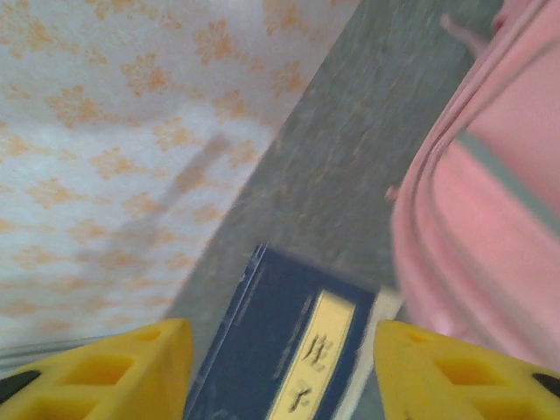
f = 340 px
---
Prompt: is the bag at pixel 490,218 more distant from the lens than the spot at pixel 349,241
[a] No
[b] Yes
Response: [a] No

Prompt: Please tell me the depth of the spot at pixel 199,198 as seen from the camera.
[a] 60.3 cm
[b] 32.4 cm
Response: [a] 60.3 cm

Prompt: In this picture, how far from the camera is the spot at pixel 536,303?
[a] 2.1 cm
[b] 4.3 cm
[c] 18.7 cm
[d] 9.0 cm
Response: [c] 18.7 cm

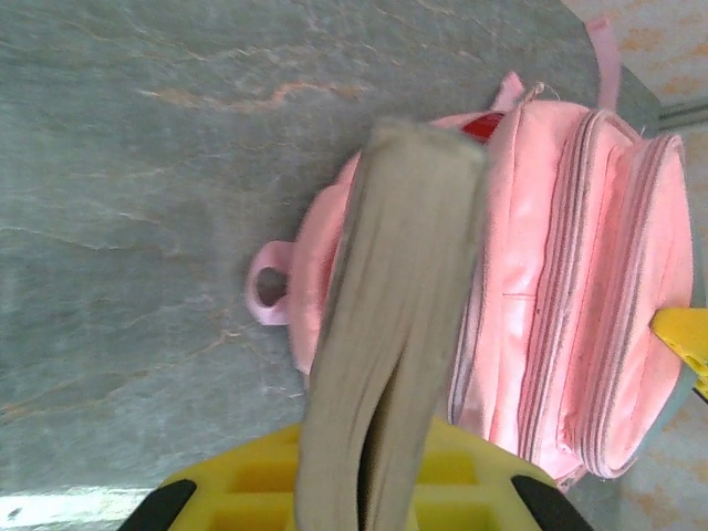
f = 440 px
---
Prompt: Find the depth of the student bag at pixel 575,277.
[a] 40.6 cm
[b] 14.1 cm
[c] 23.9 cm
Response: [c] 23.9 cm

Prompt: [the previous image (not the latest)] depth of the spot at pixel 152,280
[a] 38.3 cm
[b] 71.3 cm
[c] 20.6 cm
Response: [b] 71.3 cm

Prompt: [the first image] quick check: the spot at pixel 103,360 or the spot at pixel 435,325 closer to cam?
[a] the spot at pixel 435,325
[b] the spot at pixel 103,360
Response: [b] the spot at pixel 103,360

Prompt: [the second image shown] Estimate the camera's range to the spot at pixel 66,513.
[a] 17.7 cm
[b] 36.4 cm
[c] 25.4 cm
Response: [c] 25.4 cm

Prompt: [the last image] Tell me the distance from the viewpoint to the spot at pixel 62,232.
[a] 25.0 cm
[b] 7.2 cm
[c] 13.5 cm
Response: [a] 25.0 cm

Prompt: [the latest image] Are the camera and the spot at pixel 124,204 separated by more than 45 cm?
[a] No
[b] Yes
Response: [a] No

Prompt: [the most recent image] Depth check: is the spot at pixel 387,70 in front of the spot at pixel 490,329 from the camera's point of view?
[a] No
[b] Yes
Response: [a] No

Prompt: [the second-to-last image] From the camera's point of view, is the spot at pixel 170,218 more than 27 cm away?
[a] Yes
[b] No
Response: [a] Yes

